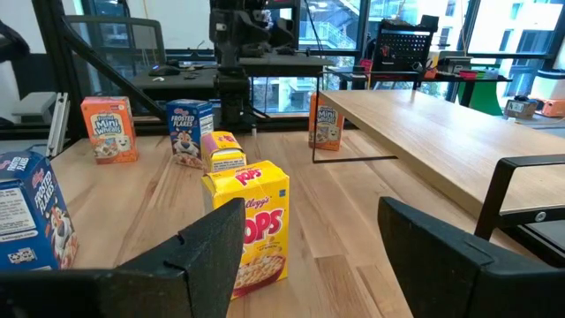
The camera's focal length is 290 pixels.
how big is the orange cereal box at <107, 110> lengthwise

12.6 cm

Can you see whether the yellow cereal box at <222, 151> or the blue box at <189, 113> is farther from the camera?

the blue box

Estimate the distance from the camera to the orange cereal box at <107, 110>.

52.1 cm

